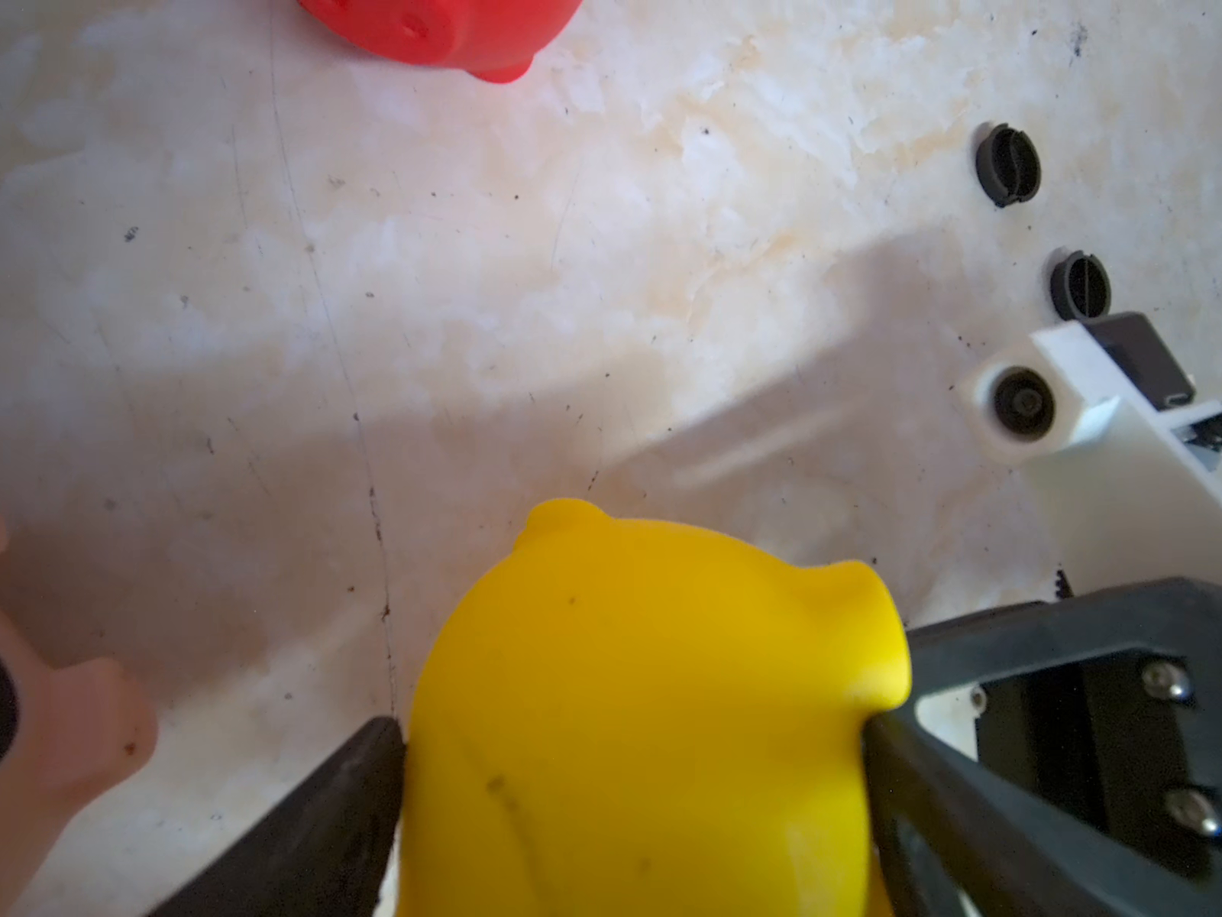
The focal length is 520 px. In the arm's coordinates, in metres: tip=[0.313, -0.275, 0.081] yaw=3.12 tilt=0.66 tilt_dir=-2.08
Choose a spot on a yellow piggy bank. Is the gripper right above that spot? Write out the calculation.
Yellow piggy bank: at (654, 682)
Going straight down, the gripper lands at: (629, 745)
Gap right in the image: about -0.003 m
Gap up in the image: about 0.016 m
Image right, in the arm's axes = (cos(yaw), sin(yaw)) = (cos(3.12), sin(3.12)) = (-1.000, 0.022)
Image up, in the arm's axes = (-sin(yaw), cos(yaw)) = (-0.022, -1.000)
Move = gap right * image right + gap up * image up = -0.003 * (-1.000, 0.022) + 0.016 * (-0.022, -1.000) = (0.003, -0.016) m
Goal = tip + move = (0.313, -0.275) + (0.003, -0.016) = (0.316, -0.291) m
Distance to move = sqrt(0.003^2 + (-0.016)^2) = 0.016 m
Lined up (within 0.02 m)? 0.016 < 0.02, so yes
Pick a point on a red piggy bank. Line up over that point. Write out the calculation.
Red piggy bank: at (481, 36)
Going straight down, the gripper lands at: (629, 745)
Gap right in the image: about -0.028 m
Gap up in the image: about 0.148 m
Image right, in the arm's axes = (cos(yaw), sin(yaw)) = (cos(3.12), sin(3.12)) = (-1.000, 0.022)
Image up, in the arm's axes = (-sin(yaw), cos(yaw)) = (-0.022, -1.000)
Move = gap right * image right + gap up * image up = -0.028 * (-1.000, 0.022) + 0.148 * (-0.022, -1.000) = (0.025, -0.149) m
Goal = tip + move = (0.313, -0.275) + (0.025, -0.149) = (0.338, -0.424) m
Distance to move = sqrt(0.025^2 + (-0.149)^2) = 0.151 m
Lined up to begin with (within 0.02 m)? 0.151 >= 0.02, so no
